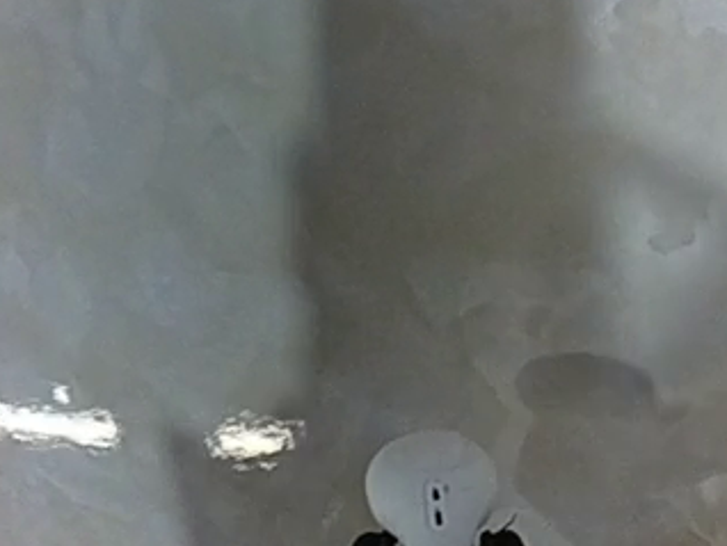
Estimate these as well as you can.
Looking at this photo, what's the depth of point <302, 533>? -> About 14 centimeters
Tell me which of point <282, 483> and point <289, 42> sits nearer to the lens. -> Point <289, 42>
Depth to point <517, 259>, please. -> About 11 centimeters
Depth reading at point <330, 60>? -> About 11 centimeters
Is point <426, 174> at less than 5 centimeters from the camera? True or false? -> False
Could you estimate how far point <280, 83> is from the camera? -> About 11 centimeters
